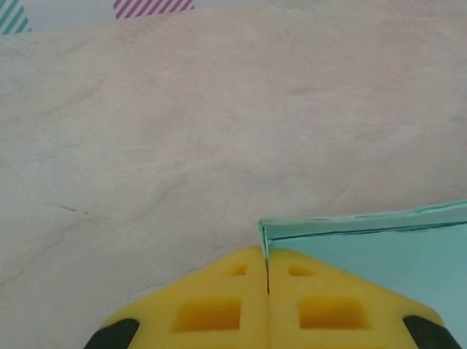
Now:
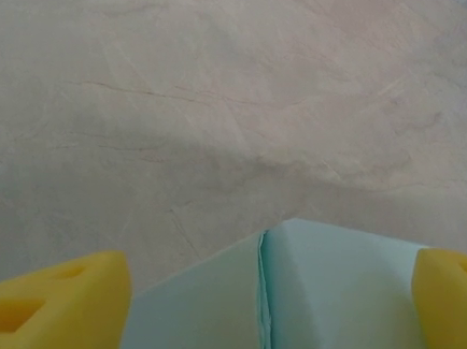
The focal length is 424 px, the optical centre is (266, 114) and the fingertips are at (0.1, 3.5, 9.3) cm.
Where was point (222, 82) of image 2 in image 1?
[259, 216]
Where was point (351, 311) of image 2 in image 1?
out of view
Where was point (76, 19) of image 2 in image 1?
[112, 241]
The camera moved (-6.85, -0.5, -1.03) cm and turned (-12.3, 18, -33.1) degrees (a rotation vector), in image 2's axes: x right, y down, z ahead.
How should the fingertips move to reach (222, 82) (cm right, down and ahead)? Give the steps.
Match in image 1: (259, 216)
Lens distortion: small
Without the rotation = (259, 216) rotated by (12.3, -18, 33.1) degrees = (97, 71)
Shift in x = 97 - 222 = -125 px
Pixels from centre = 97 - 266 = -169 px
Depth = (focal length * move right - pixels from centre * move ahead) / shift = (424 * (-6.85) - (-169) * (-1.03)) / (-125) = (-2904.4 - 174.07) / (-125) = -3078.47 / (-125) = 24.6 cm
Right of the camera = (x - centre x) * depth / focal length = (222 - 266) * 24.6 / 424 = -2.6 cm
Down from the camera = (y - centre y) * depth / focal length = (82 - 114) * 24.6 / 424 = -1.9 cm
From the fingertips = (right, down, depth) - fingertips = (-2.6, -1.9, 24.6) - (0.1, 3.5, 9.3) = (-2.7, -5.4, 15.3) cm
Between the fingers? no
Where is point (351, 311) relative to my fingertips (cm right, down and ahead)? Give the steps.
Match in image 1: out of view, so can't triangulate
Depth ~ 8.8 cm
Right of the camera = (x - centre x) * depth / focal length = (351 - 266) * 8.8 / 424 = 1.8 cm
Down from the camera = (y - centre y) * depth / focal length = (311 - 114) * 8.8 / 424 = 4.1 cm
From the fingertips = (right, down, depth) - fingertips = (1.8, 4.1, 8.8) - (0.1, 3.5, 9.3) = (1.7, 0.6, -0.5) cm
Between the fingers? yes
